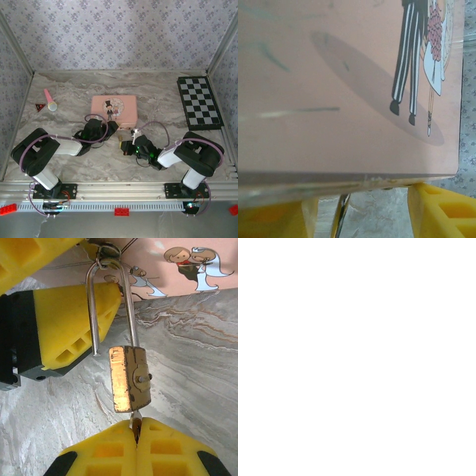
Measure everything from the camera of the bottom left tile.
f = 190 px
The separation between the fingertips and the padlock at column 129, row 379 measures 0.031 metres.
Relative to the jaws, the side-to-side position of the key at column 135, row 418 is 0.001 metres to the left.
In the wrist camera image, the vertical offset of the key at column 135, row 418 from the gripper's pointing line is 0.010 metres up.
